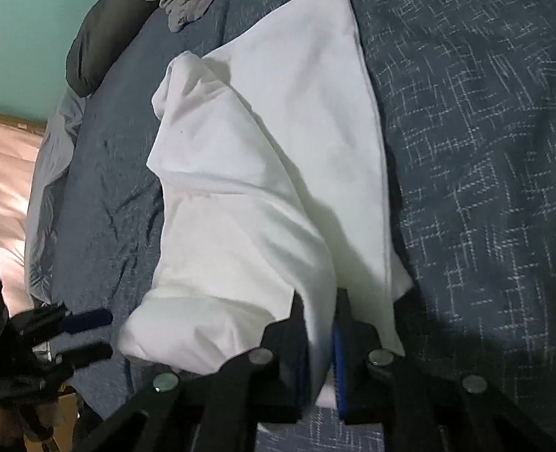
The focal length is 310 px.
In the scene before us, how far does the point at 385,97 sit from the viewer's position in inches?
6.41

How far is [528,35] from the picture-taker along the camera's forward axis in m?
0.099

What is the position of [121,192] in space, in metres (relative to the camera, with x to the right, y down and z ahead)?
(-0.255, -0.051, 0.450)

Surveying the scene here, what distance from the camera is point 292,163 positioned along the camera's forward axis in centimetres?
19.7

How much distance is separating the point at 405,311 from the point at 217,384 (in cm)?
9.4

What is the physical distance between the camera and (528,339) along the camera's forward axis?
0.278 ft

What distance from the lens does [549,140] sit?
0.092 metres

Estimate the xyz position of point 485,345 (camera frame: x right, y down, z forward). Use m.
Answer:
(0.084, 0.051, 0.099)

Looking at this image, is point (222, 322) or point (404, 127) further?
point (222, 322)

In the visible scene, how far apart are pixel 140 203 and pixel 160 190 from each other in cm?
6.0

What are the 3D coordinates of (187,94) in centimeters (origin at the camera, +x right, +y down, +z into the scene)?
(-9.8, -13.5, 29.2)

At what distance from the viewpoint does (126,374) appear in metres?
0.345

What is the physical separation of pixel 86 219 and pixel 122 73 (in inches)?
17.97

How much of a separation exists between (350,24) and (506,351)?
0.234 m

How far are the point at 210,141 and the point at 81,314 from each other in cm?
22.5

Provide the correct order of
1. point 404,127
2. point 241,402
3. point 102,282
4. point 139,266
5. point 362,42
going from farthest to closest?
point 102,282 → point 139,266 → point 362,42 → point 404,127 → point 241,402

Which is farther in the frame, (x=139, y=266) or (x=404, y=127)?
(x=139, y=266)

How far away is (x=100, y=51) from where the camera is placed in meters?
0.860

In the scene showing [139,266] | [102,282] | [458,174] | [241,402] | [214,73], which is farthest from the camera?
[102,282]

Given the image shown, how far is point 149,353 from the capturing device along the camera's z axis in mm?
217

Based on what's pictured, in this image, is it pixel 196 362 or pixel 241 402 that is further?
pixel 196 362

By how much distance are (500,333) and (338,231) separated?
0.309ft

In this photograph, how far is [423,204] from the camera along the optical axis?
13.4cm
